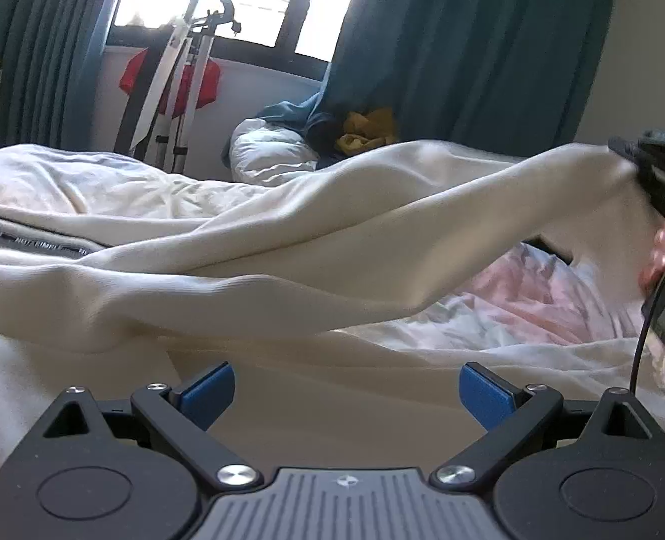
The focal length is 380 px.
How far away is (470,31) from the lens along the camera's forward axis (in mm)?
1400

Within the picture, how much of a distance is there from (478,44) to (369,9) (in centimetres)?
57.5

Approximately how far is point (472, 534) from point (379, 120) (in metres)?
1.404

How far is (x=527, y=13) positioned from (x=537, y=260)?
1584 millimetres

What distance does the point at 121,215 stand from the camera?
0.367 meters

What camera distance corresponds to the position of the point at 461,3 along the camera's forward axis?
1.322 metres

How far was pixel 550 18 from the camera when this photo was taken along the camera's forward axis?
139.8 cm

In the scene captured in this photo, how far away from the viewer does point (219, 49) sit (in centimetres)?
138.7

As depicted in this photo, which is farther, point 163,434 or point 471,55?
point 471,55

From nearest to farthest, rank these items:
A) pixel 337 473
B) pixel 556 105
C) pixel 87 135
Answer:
pixel 337 473 < pixel 87 135 < pixel 556 105

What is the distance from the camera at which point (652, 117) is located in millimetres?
1240

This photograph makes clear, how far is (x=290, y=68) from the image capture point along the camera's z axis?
4.973 ft

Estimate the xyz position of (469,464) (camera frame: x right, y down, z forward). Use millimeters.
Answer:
(26, 37, 61)

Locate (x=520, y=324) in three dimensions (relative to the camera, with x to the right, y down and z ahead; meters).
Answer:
(0.254, 0.074, 0.459)

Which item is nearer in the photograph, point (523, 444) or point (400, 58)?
point (523, 444)

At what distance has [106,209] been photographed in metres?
0.360

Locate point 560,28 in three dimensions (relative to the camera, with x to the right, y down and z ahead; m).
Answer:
(1.217, -1.324, 1.429)

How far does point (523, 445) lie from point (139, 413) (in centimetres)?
8.9

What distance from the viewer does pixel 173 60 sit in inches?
34.33

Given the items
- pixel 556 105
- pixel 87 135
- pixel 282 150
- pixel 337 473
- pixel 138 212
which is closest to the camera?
pixel 337 473

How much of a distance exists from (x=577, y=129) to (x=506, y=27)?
29.93 inches

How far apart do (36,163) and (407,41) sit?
1489 mm

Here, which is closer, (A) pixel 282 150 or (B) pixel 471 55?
(A) pixel 282 150
